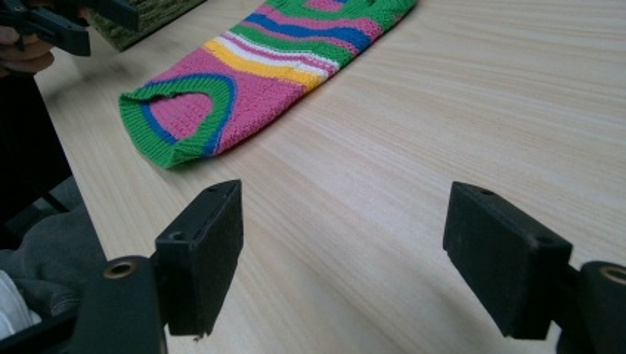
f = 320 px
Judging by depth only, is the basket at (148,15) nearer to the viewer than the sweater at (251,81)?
no
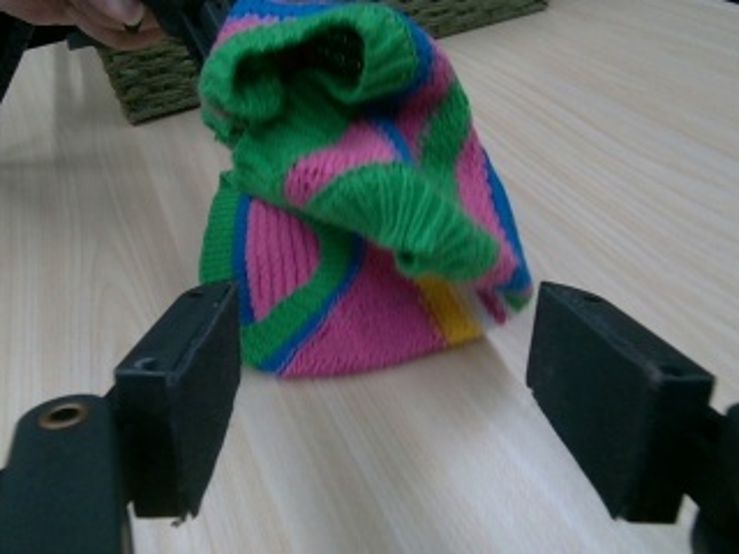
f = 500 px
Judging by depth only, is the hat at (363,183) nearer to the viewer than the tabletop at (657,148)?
yes
